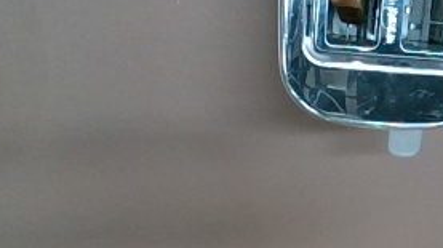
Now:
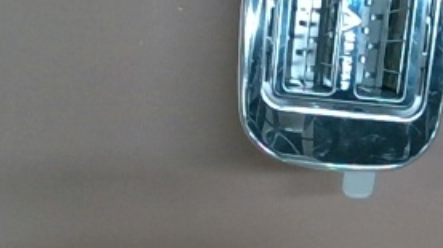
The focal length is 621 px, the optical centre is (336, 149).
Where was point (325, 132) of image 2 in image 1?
[370, 88]
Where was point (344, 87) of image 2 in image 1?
[389, 40]
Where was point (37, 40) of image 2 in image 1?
[74, 1]
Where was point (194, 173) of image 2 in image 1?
[235, 134]
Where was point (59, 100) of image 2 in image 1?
[99, 61]
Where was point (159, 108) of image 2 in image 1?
[198, 67]
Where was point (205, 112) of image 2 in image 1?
[245, 71]
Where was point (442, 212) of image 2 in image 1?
out of view
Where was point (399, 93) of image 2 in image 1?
out of view
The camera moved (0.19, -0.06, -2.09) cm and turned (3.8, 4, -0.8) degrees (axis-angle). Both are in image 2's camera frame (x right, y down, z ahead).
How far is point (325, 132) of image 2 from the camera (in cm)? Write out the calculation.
In image 1: (370, 88)
Lens distortion: small
Corrected for the turn = (370, 88) rotated by (-3.8, -4, 0.8) degrees = (327, 130)
Shift in x = 327 - 325 = 2 px, too small to triangulate
Estimated depth ≈ 45.1 cm
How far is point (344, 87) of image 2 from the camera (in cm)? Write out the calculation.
In image 1: (389, 40)
Lens distortion: small
Corrected for the turn = (389, 40) rotated by (-3.8, -4, 0.8) degrees = (346, 83)
Shift in y = 83 - 87 = -4 px, too small to triangulate
Estimated depth ≈ 44.8 cm
